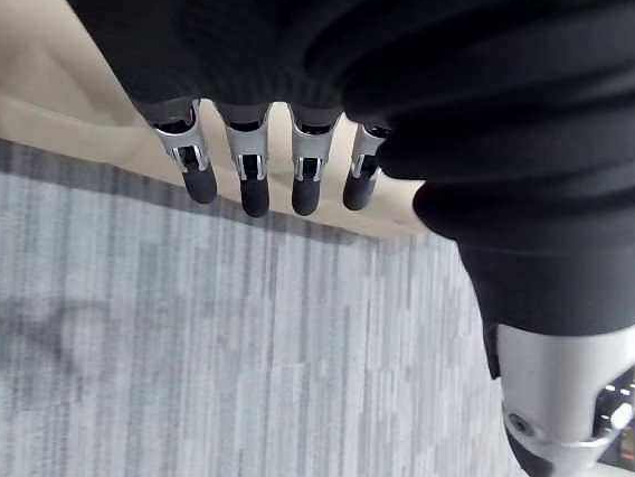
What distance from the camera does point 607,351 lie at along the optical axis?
0.08 meters

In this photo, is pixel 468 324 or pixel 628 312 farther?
pixel 468 324

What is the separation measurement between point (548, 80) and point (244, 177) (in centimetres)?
13.2

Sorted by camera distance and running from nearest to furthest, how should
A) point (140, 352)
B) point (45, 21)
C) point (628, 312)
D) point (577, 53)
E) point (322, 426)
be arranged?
point (577, 53) → point (628, 312) → point (45, 21) → point (140, 352) → point (322, 426)

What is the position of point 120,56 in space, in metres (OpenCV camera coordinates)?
(-0.041, -0.037, 0.072)

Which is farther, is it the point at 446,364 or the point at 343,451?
the point at 446,364

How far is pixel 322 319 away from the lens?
93.4cm

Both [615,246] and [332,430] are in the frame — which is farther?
[332,430]

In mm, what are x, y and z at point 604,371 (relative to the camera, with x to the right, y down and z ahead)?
(70, 32, 81)

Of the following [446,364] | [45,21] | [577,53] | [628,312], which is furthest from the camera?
[446,364]

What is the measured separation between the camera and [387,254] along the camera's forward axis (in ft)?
3.96

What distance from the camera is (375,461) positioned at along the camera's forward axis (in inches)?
41.78

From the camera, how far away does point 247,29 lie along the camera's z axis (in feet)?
0.21

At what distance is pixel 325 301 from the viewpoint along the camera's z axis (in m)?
0.95

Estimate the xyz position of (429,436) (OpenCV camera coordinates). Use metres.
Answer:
(0.462, 0.813, 1.353)

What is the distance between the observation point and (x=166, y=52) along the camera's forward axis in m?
0.07

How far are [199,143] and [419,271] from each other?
4.423 feet

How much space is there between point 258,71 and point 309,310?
85.2 cm

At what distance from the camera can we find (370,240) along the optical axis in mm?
1129

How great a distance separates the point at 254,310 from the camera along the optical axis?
30.33 inches

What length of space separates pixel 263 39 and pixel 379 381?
1.19m

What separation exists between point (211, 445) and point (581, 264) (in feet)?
2.56

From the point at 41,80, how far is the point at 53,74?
0.01m
